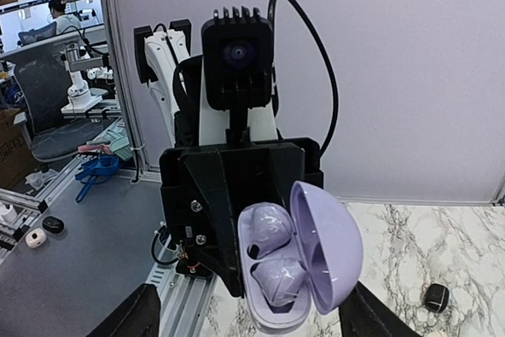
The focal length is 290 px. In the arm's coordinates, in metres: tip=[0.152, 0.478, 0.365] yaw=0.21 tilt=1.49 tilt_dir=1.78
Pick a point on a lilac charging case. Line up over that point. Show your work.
Lilac charging case: at (326, 242)
Going straight down, the gripper lands at: (251, 300)
Offset right in the picture ≈ 0.022 m
Offset up in the picture ≈ 0.002 m
Picture right, in the arm's axes = (cos(yaw), sin(yaw)) = (cos(0.21), sin(0.21)) = (0.978, 0.208)
Picture up, in the arm's axes = (-sin(yaw), cos(yaw)) = (-0.208, 0.978)
Move = offset right · picture right + offset up · picture up = 0.022 · (0.978, 0.208) + 0.002 · (-0.208, 0.978) = (0.021, 0.007) m
New position = tip + move = (0.152, 0.478) + (0.021, 0.007) = (0.173, 0.485) m
Distance to move = √(0.021² + 0.007²) = 0.022 m
Lined up before moving (within 0.02 m)? 0.022 ≥ 0.02, so no
